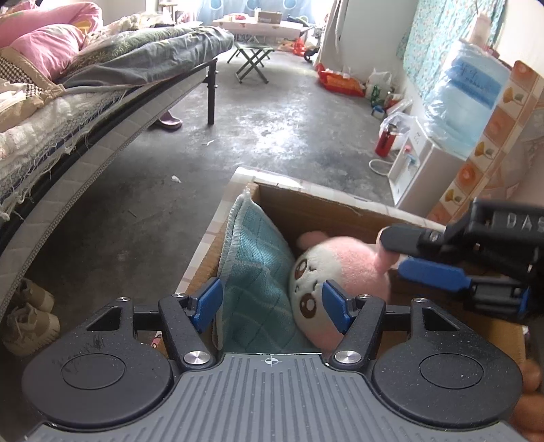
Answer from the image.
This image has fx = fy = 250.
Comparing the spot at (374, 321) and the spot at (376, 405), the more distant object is the spot at (374, 321).
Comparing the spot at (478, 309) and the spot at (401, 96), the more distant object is the spot at (401, 96).
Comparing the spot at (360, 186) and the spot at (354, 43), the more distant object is the spot at (354, 43).
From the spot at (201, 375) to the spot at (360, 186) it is 1.09m.
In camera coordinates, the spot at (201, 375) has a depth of 0.05m.
